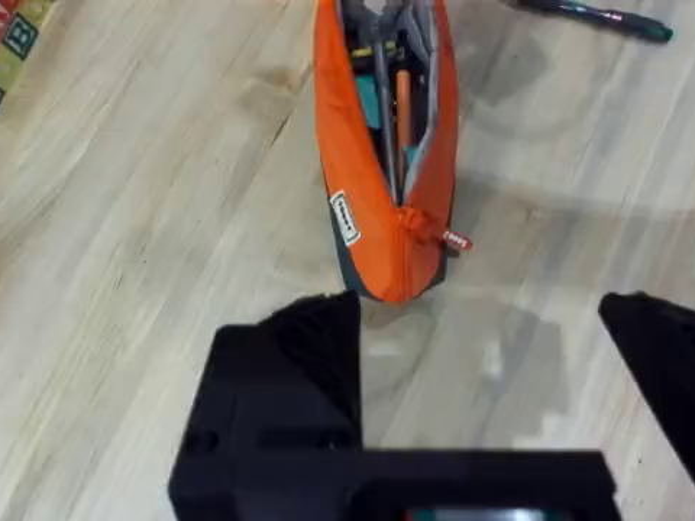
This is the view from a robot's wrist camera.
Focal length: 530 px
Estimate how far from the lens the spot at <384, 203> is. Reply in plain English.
Roughly 32.4 cm from the viewpoint.
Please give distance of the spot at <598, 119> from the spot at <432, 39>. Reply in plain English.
Roughly 15.9 cm in a straight line.
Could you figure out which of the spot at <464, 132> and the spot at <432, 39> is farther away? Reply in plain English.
The spot at <464, 132>, I'd say.
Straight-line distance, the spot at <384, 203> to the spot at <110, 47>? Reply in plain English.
That's roughly 30.1 cm.
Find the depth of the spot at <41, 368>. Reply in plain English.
41.1 cm, roughly.
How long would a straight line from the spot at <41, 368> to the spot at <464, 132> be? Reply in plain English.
It comes to 38.0 cm.
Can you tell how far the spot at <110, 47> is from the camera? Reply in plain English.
I'd estimate 45.9 cm.
